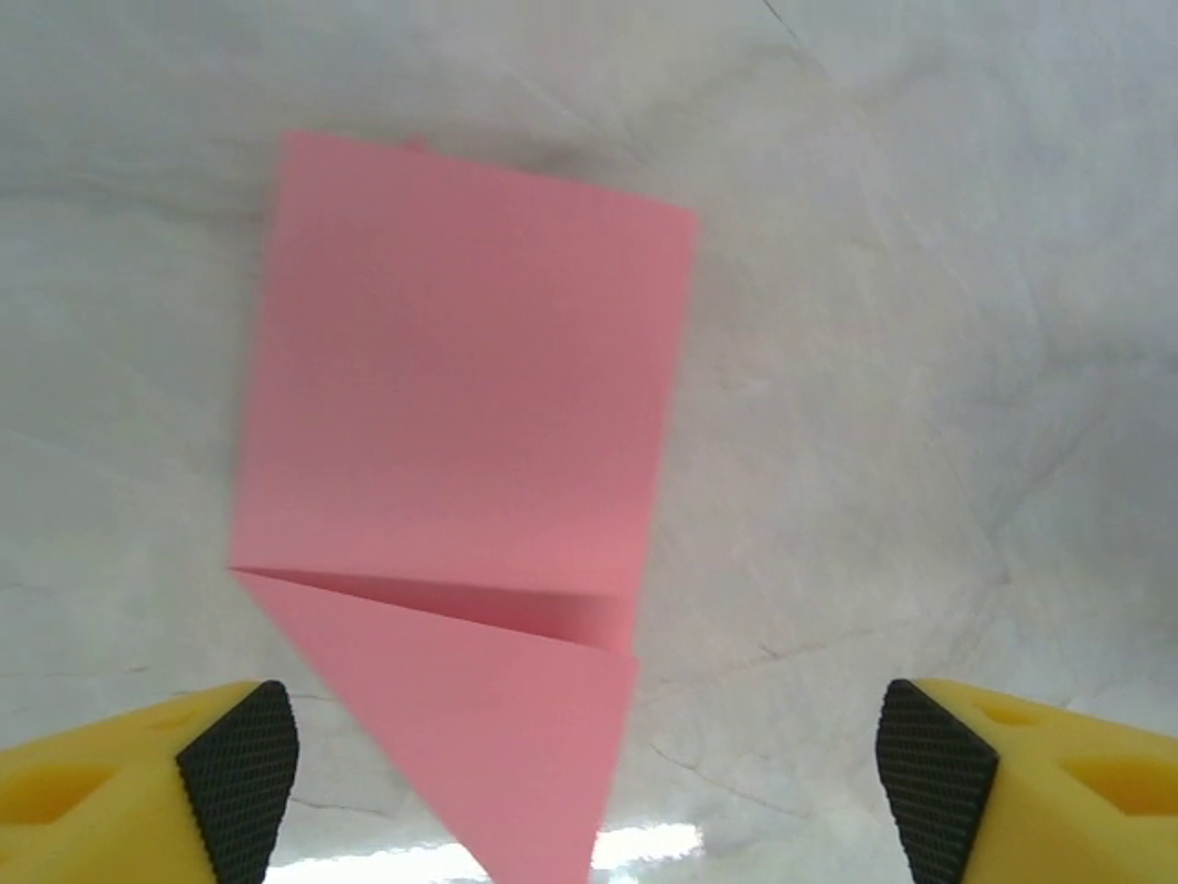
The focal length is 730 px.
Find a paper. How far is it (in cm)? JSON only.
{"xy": [468, 323], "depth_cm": 17.6}
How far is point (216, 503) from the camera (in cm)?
15.9
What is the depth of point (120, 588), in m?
0.152
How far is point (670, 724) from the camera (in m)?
0.198
